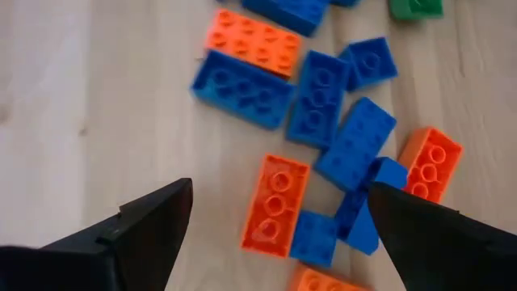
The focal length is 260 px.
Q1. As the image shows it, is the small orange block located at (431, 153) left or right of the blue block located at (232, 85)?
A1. right

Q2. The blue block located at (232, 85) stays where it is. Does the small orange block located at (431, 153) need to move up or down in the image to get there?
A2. up

